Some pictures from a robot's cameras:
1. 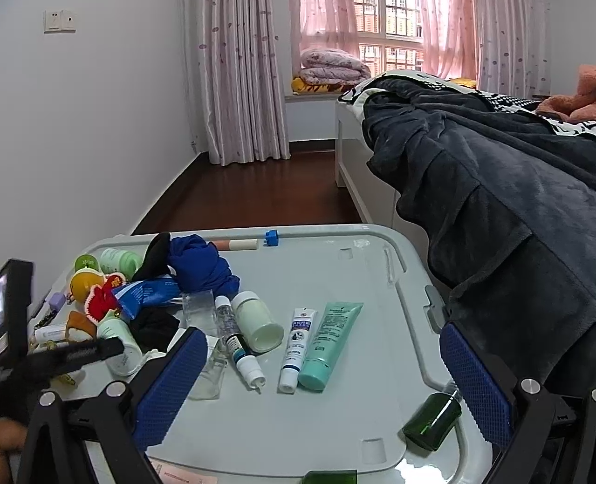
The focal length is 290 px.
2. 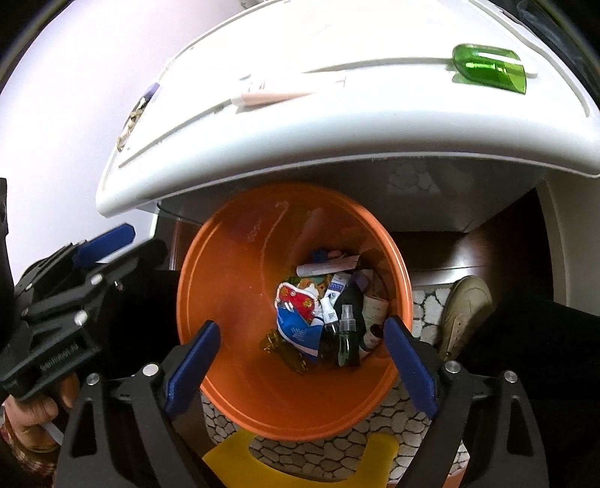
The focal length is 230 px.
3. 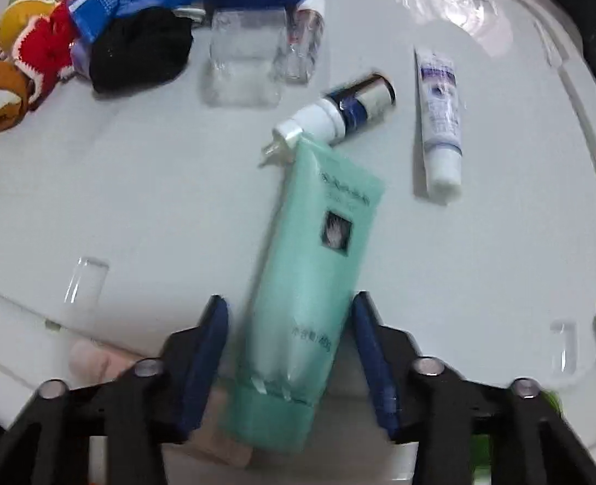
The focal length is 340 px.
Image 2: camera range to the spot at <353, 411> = 14.9 cm.
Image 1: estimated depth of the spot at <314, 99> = 183.8 cm.
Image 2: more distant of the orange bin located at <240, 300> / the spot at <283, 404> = The orange bin located at <240, 300>.
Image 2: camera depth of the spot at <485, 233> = 32.4 cm.
